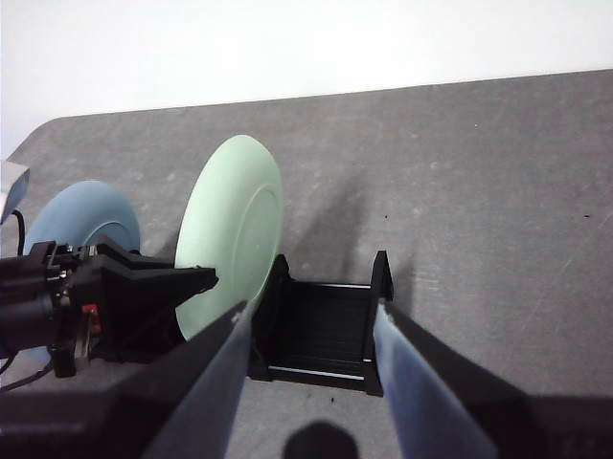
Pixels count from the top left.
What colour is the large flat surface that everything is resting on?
Grey
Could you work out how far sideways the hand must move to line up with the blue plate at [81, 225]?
221 mm to the left
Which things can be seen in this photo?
Two plates, a rack and robot grippers
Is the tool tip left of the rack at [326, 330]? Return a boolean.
true
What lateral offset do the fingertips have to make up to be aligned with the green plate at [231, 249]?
65 mm to the left
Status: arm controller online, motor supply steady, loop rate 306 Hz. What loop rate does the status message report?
306 Hz
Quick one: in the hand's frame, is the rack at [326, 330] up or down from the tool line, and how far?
201 mm down
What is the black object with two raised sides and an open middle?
It is a small rack.
